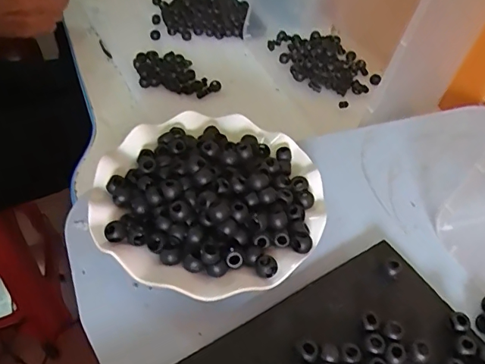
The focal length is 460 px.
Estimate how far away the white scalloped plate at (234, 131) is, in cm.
38.0
